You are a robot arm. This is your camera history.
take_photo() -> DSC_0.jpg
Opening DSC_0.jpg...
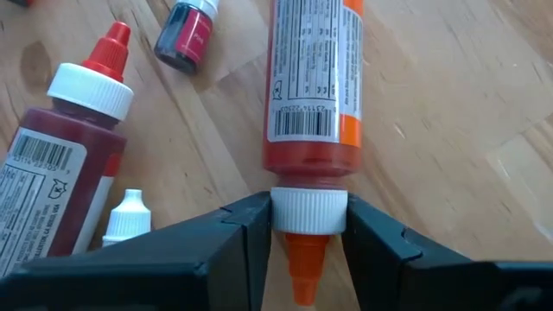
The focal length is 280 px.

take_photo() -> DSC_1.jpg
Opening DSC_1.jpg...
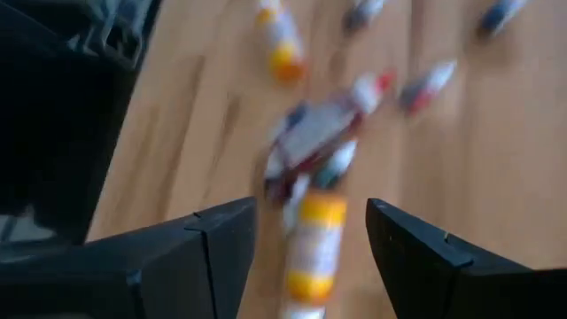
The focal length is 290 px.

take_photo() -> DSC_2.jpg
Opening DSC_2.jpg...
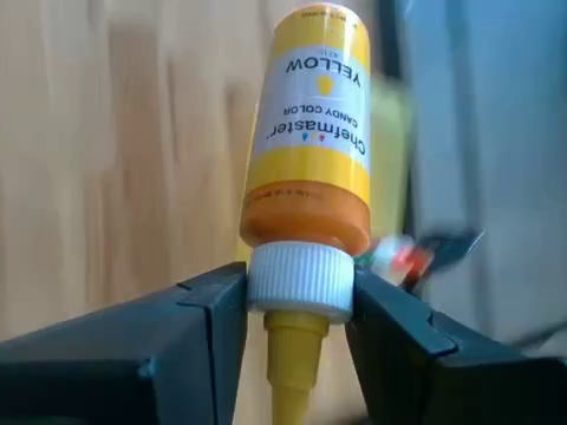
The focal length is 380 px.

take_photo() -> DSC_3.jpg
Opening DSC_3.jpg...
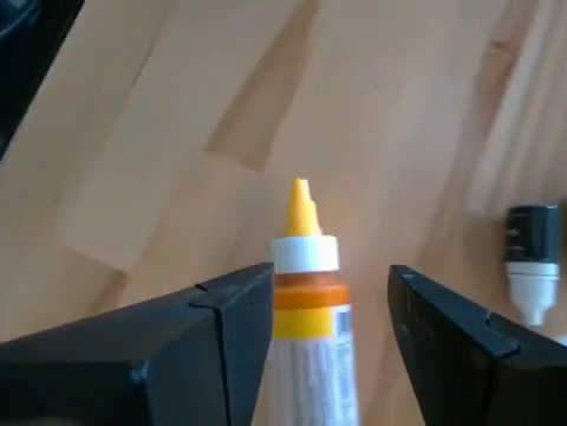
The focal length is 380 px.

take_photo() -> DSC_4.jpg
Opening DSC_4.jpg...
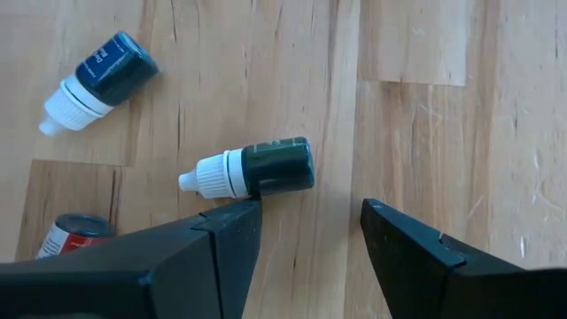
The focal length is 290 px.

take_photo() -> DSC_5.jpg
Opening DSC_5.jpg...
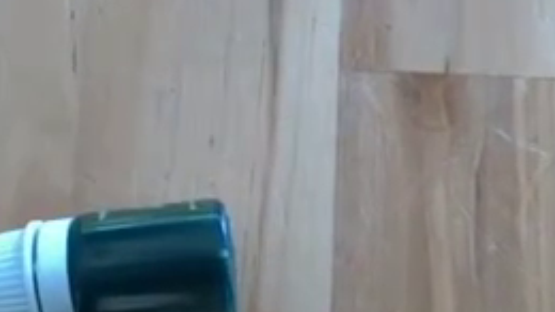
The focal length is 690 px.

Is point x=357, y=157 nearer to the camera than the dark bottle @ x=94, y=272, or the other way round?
The closer one is the dark bottle @ x=94, y=272.
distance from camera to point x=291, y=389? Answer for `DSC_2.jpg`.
About 0.085 meters from the camera.
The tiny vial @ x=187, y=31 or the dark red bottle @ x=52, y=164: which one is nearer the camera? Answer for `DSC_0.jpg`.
The closer one is the dark red bottle.
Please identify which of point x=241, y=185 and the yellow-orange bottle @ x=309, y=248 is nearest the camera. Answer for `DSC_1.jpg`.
The yellow-orange bottle @ x=309, y=248 is nearer.
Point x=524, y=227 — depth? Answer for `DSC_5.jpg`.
0.121 meters or so.
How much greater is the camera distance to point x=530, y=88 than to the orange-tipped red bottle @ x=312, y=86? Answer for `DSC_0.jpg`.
Something like 0.026 meters.
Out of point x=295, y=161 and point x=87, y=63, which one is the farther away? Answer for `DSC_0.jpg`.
point x=87, y=63
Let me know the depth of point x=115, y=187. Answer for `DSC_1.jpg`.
Point x=115, y=187 sits about 0.324 meters away.
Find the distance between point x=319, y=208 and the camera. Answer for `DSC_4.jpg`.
The depth is 0.114 meters.
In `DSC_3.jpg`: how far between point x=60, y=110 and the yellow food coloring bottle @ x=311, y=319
Best guess: 0.175 meters.
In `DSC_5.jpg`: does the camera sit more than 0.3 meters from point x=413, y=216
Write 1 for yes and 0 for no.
0
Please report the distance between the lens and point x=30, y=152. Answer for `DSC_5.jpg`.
0.118 meters.
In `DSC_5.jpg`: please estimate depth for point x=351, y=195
Estimated at 0.120 meters.
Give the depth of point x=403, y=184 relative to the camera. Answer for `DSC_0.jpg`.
0.113 meters.
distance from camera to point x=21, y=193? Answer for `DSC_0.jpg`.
It's roughly 0.095 meters from the lens.
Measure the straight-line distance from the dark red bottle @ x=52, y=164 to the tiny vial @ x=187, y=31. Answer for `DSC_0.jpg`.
Roughly 0.072 meters.
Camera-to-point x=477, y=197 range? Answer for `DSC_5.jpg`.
Its depth is about 0.122 meters.
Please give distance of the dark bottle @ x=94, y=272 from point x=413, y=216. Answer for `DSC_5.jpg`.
Around 0.054 meters, point to point.
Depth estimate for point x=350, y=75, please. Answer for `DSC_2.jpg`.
About 0.110 meters from the camera.
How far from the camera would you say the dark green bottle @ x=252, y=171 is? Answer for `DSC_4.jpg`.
Close to 0.101 meters.
